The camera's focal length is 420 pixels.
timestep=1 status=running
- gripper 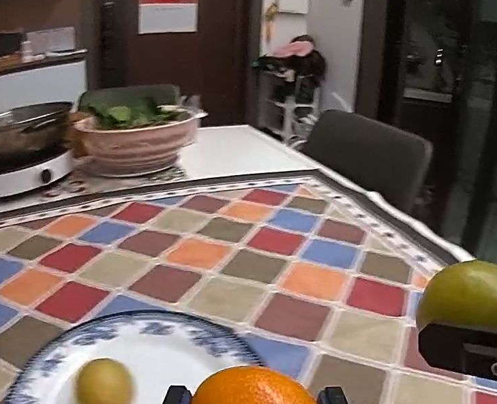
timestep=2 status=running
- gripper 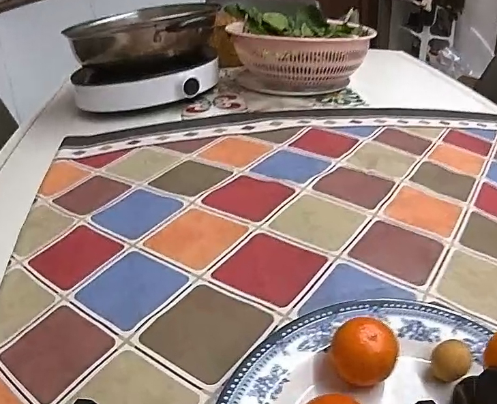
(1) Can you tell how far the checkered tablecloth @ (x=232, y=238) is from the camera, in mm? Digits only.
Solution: 350
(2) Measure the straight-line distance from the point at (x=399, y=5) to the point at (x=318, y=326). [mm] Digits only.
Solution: 2169
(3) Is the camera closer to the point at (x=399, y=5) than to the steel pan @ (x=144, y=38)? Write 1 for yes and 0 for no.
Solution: 0
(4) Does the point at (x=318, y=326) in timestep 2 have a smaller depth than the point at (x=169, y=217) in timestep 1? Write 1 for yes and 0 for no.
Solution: 1
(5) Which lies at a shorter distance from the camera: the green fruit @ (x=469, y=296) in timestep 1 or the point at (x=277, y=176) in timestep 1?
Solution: green fruit @ (x=469, y=296) in timestep 1
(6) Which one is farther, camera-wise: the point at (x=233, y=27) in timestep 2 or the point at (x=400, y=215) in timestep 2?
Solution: point at (x=233, y=27) in timestep 2
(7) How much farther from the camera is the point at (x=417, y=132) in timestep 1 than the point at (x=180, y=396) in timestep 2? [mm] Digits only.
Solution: 1923
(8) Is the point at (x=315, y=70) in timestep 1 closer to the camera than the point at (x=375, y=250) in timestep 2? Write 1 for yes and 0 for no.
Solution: 0
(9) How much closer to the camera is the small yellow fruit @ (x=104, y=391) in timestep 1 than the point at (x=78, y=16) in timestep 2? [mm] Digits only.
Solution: 1284
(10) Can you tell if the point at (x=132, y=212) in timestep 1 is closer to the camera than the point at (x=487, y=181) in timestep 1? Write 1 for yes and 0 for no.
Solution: 1
